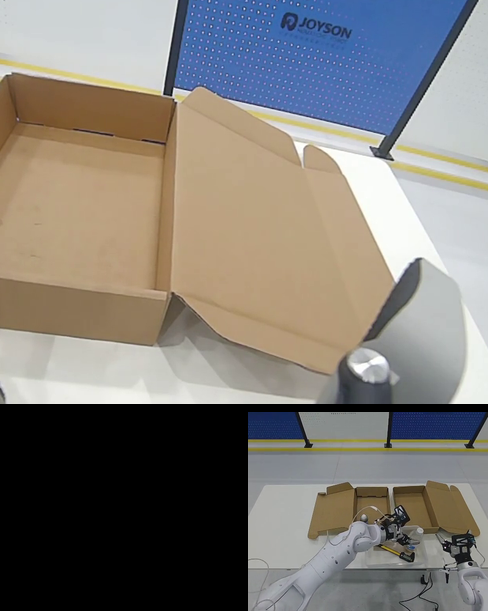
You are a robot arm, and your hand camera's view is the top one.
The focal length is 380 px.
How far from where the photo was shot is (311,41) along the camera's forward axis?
93.24 inches

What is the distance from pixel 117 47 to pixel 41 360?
237.5 cm

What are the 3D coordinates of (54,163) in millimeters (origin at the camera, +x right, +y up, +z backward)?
(-225, 49, -435)

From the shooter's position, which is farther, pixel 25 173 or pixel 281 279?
pixel 25 173

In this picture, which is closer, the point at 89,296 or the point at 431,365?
the point at 431,365

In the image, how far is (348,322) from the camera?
0.366m

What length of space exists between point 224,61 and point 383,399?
2489 millimetres

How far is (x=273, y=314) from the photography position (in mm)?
307

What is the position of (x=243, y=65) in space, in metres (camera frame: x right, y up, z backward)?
(-0.010, 0.801, -2.426)

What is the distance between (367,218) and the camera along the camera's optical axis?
53.9 cm

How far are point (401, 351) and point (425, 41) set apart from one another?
266.9 centimetres

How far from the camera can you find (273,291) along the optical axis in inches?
12.95

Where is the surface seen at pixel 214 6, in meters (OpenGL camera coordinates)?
(-0.167, 1.055, -2.228)

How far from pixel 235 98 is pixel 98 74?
2.894 feet

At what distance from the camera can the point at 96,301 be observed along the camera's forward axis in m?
0.249

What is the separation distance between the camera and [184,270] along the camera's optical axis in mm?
282

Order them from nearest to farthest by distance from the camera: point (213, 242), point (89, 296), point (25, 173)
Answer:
point (89, 296), point (213, 242), point (25, 173)

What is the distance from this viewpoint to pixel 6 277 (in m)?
0.229

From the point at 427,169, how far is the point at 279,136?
239.9 cm

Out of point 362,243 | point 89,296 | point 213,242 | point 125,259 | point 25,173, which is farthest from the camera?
point 362,243

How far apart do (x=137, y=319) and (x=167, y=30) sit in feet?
7.532

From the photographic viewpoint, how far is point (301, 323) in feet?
1.054

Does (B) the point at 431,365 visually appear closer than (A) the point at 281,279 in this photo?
Yes
